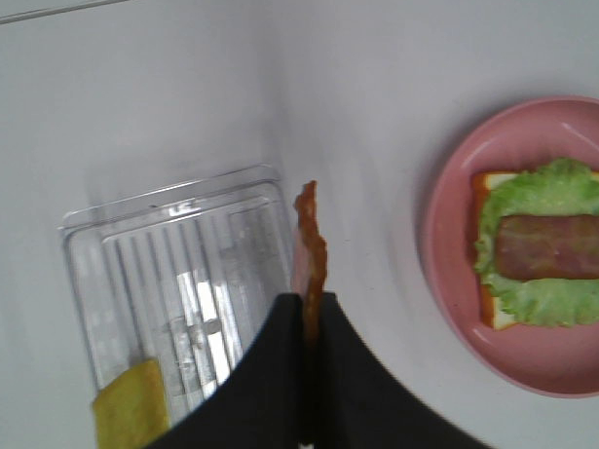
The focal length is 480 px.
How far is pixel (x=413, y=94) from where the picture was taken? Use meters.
0.358 m
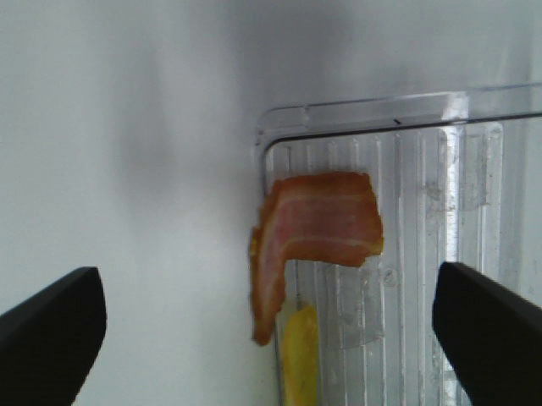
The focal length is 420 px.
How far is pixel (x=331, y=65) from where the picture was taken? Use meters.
0.204 m
